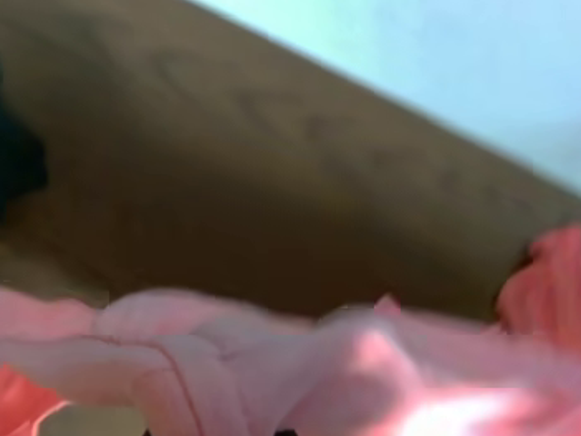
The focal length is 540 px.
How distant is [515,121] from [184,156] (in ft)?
1.68

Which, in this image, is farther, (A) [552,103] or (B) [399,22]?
(A) [552,103]

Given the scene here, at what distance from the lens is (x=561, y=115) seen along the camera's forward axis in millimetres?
798

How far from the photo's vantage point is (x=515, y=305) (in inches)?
31.50

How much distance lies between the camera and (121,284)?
1.616ft

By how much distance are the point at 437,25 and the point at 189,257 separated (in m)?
0.40

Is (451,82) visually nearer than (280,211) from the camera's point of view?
No

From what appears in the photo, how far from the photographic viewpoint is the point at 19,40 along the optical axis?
1.622 ft

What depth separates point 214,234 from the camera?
1.848 ft

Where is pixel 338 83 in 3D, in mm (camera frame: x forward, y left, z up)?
(728, -62, 179)

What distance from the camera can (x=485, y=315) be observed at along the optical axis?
0.77m

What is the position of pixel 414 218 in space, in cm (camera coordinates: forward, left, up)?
(74.1, -16.1, 0.0)

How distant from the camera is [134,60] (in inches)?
22.13

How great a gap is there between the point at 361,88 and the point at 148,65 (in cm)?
31.0

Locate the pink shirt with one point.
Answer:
(381,393)

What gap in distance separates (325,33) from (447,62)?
162 mm

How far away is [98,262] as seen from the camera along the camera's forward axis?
485mm

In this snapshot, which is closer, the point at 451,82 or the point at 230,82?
the point at 230,82
